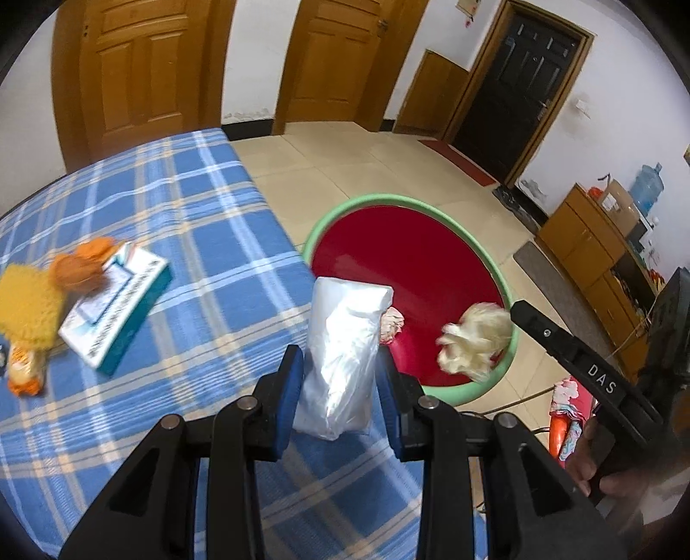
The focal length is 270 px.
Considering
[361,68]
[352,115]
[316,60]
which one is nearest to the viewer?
[316,60]

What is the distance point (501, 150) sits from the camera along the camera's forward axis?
6.532 ft

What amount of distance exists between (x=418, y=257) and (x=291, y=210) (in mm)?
855

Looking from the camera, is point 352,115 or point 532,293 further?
point 352,115

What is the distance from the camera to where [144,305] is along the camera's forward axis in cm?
13.7

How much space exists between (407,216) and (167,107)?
65.00 inches

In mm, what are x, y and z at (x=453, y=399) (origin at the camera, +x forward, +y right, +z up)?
(176, 84, -87)

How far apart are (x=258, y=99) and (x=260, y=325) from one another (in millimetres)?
1612

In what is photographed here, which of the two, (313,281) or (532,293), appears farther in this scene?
(532,293)

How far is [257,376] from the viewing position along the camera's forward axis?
14.4cm

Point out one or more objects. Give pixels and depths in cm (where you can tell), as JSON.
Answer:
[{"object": "white plastic bag", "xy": [349, 310], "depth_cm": 10.4}, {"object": "bin", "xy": [345, 206], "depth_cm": 28.1}, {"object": "yellow plush duck", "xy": [30, 301]}, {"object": "orange snack packet", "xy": [26, 370]}, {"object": "blue plaid table", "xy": [172, 194], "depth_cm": 21.0}, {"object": "wooden cabinet", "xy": [594, 241]}]

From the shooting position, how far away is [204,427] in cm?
6.7

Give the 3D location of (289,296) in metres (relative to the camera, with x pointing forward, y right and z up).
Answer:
(0.182, -0.036, -0.008)

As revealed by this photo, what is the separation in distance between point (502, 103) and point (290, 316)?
287.0 cm

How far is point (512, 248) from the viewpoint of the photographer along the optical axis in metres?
1.434

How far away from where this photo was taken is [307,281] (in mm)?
192

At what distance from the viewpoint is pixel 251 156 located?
1.299 meters

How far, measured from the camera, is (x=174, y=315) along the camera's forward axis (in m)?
0.149
